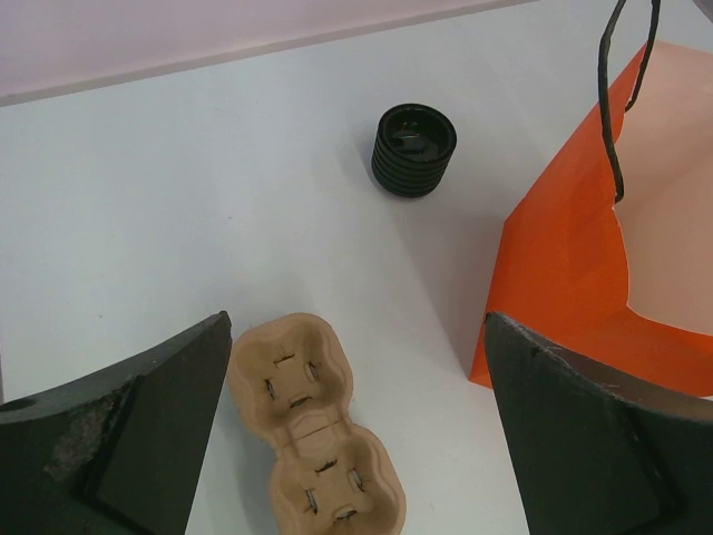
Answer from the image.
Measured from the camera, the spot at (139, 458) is 0.089 m away.
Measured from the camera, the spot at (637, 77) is 0.288 m away.
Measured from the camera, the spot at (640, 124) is 0.361 m away.
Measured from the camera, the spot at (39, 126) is 0.537 m away.
